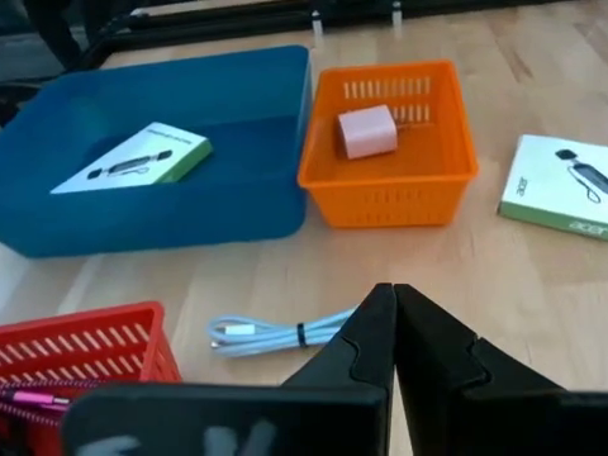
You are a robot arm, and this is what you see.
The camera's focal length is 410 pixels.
Between the pink square and the orange basket at pixel x=398, y=189, the tinier object in reality is the pink square.
For the orange basket at pixel x=398, y=189 to get to the red basket at pixel x=105, y=343, it must be dragged across the image to the left.
Along the image's vertical axis, the red basket at pixel x=105, y=343 is displaced from the pink square in this direction: down.
Considering only the image's vertical axis, the way the red basket at pixel x=105, y=343 lies from the orange basket at pixel x=398, y=189 is down.
